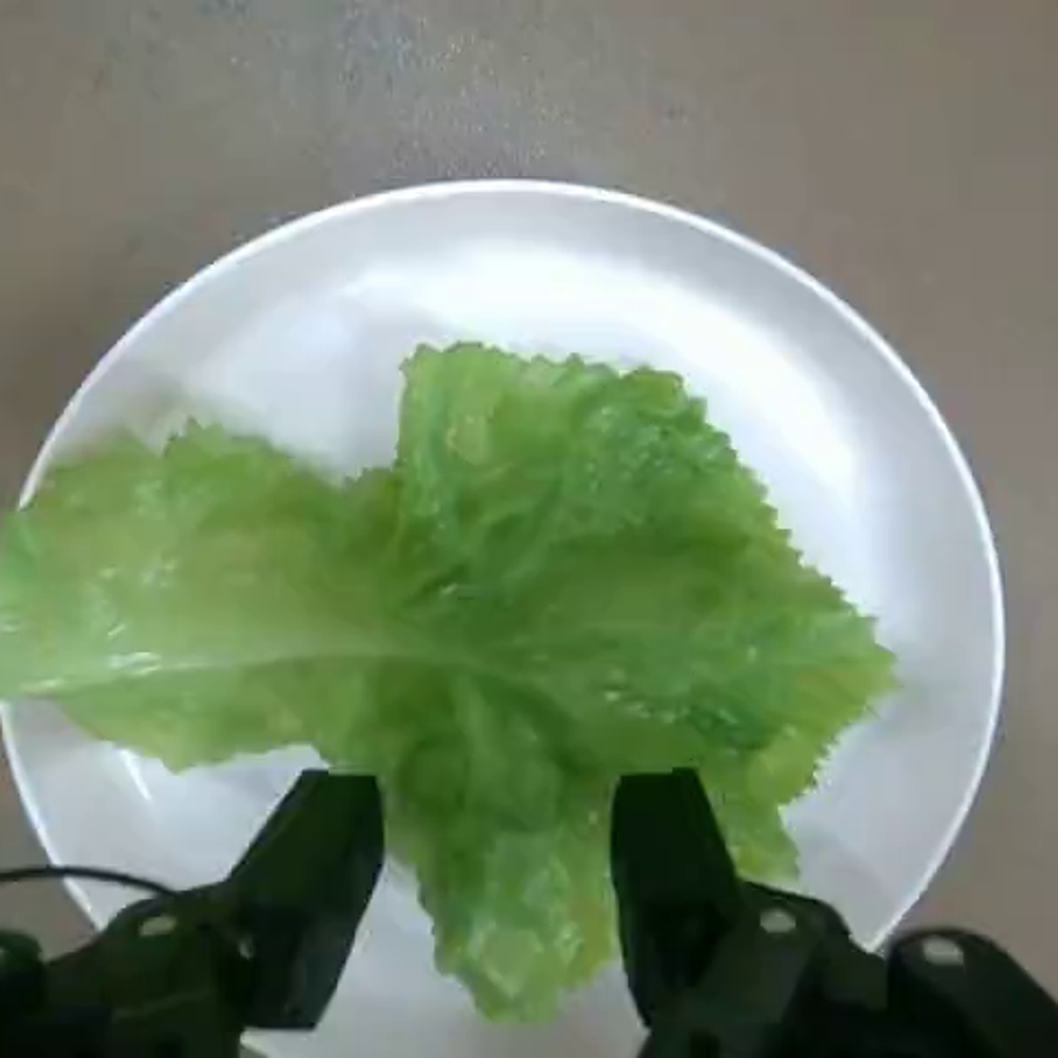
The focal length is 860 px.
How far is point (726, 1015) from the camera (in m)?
0.084
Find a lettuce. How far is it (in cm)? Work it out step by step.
Position in the image: (541, 607)
Opposite edges: (102, 451), (787, 800)
Span in the image = √((787 − 102)² + (800 − 451)²) = 769 px
True span ≈ 14.4 cm
Depth = focal length × true span ÷ span in the image = 860 × 14.4 ÷ 769 = 16.1 cm
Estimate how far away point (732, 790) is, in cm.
16.6
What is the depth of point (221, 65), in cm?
14.3
